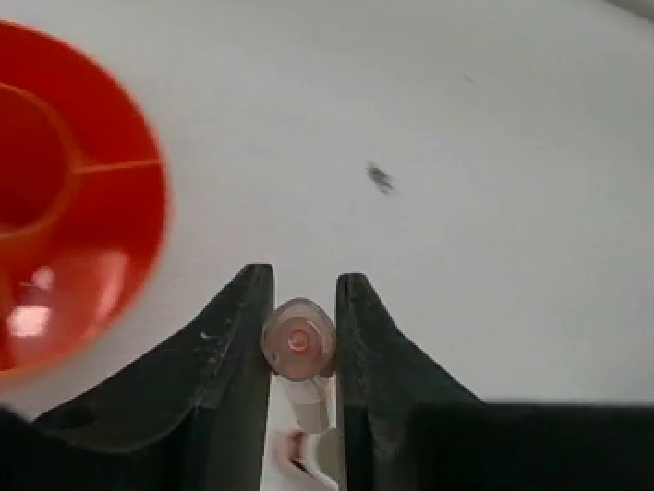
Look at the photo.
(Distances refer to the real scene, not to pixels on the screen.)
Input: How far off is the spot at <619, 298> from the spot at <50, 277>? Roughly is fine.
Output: about 42 centimetres
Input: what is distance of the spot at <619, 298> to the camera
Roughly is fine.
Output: about 56 centimetres
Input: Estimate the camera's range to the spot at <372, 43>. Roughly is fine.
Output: about 52 centimetres
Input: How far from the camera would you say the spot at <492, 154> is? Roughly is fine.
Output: about 54 centimetres
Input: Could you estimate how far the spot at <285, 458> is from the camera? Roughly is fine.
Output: about 39 centimetres
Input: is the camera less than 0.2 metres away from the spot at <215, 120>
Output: no
